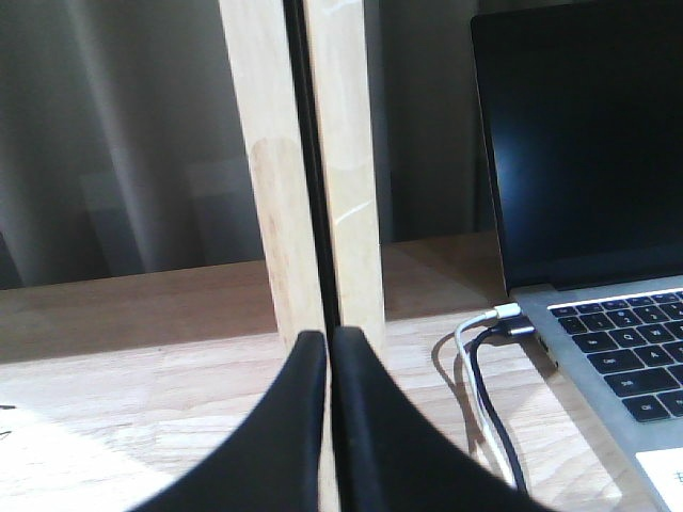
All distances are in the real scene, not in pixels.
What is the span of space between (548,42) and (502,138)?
79 mm

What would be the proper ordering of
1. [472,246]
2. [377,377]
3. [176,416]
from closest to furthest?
[377,377] < [176,416] < [472,246]

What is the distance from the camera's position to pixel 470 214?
0.589m

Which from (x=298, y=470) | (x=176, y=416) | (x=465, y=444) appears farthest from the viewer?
(x=176, y=416)

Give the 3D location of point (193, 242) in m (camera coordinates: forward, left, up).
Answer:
(0.601, 0.154, -0.011)

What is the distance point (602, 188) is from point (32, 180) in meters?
0.543

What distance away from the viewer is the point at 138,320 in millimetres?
450

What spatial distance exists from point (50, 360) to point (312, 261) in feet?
1.084

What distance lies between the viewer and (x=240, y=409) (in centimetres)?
33.9

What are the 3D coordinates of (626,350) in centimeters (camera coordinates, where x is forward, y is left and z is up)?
(32.5, -18.1, -7.1)

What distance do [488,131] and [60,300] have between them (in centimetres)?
41.2

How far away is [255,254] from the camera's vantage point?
1.988 feet

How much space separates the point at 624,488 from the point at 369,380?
0.239 metres

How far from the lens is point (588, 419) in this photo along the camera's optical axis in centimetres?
29.5

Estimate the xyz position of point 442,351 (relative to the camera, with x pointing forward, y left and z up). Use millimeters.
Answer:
(366, -78, -82)

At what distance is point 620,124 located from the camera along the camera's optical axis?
40.0cm

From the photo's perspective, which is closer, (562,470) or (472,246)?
(562,470)

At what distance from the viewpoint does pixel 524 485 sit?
257 millimetres

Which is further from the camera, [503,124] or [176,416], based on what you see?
[503,124]

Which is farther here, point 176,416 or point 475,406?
point 176,416

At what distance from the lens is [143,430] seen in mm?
333

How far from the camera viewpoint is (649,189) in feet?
1.311

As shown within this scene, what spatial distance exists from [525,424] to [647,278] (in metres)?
0.178
